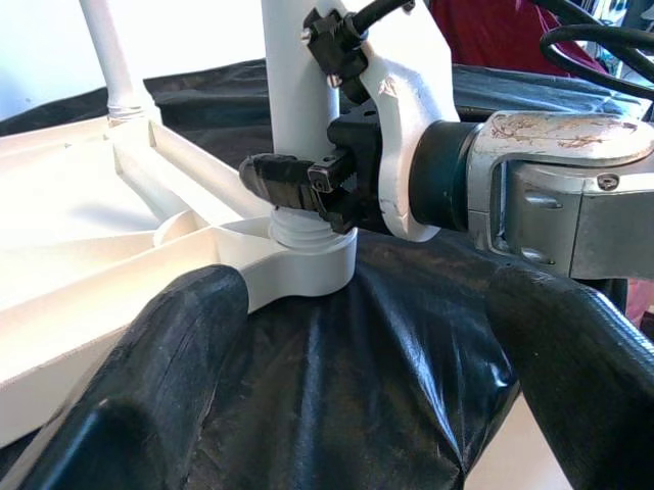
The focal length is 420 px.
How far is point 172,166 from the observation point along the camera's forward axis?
0.344 m

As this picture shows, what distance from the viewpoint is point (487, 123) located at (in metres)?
0.156

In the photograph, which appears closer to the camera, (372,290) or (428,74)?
(428,74)

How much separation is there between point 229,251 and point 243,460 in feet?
0.350

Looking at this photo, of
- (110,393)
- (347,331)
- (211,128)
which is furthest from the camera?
(211,128)

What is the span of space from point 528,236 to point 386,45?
8.7 cm

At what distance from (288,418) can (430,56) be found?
159mm

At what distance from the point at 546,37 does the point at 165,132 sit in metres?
0.329

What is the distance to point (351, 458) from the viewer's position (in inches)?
6.18

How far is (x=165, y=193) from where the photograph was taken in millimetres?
298

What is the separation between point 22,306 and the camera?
0.572ft

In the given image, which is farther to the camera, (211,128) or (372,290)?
(211,128)

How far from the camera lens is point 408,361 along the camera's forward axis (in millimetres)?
192

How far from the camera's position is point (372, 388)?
0.181 metres

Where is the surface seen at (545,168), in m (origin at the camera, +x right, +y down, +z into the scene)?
(0.071, -0.025, 0.138)

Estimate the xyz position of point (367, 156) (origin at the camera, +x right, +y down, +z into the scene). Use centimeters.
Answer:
(1.6, -3.7, 17.7)

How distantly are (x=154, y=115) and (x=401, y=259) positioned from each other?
30.4 centimetres

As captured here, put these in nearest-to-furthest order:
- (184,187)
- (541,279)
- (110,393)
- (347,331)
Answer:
1. (110,393)
2. (541,279)
3. (347,331)
4. (184,187)

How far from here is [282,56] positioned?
18.3 centimetres

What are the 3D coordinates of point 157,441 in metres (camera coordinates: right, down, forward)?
(-0.025, 0.029, 0.061)

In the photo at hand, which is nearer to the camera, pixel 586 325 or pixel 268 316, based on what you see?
pixel 586 325

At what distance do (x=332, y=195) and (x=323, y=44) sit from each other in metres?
0.064

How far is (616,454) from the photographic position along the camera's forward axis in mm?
61
